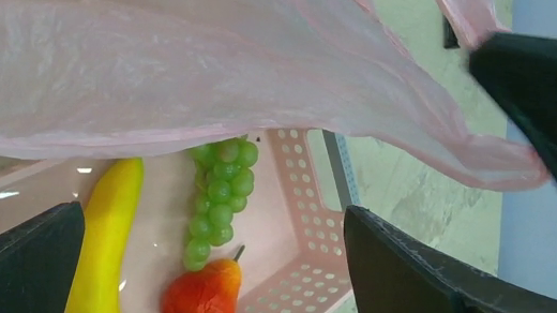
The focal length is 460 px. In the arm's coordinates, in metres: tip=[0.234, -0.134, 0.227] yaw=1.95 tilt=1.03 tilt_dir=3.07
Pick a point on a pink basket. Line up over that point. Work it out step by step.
Pink basket: at (300, 280)
Going straight down, the gripper lands at: (39, 182)
Gap right in the image ≈ 0.224 m
Gap up in the image ≈ -0.096 m
Image right, in the arm's axes = (cos(yaw), sin(yaw)) = (cos(1.95), sin(1.95)) = (-0.370, 0.929)
Image up, in the arm's axes = (-sin(yaw), cos(yaw)) = (-0.929, -0.370)
Move = gap right * image right + gap up * image up = 0.224 * (-0.370, 0.929) + (-0.096) * (-0.929, -0.370) = (0.006, 0.244) m
Goal = tip + move = (0.234, -0.134) + (0.006, 0.244) = (0.240, 0.110) m
Distance to move = sqrt(0.006^2 + 0.244^2) = 0.244 m
Lined up before the move (within 0.02 m)? 0.244 >= 0.02, so no
